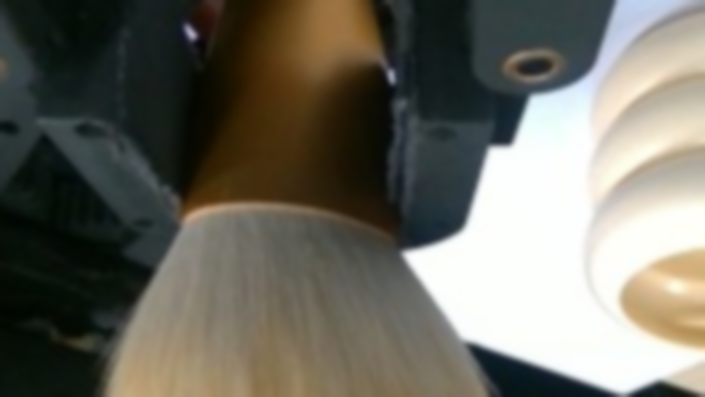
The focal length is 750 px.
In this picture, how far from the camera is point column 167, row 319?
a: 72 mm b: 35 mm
a
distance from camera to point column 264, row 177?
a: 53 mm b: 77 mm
b
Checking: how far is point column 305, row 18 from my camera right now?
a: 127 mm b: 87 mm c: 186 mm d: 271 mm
b
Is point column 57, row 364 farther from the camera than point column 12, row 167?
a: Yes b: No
a
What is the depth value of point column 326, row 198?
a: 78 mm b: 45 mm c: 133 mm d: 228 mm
a
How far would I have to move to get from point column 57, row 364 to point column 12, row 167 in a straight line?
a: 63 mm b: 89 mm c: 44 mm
c
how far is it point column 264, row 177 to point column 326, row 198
7 mm.
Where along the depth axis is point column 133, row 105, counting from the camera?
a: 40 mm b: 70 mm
b
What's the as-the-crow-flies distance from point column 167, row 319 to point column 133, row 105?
20 mm.
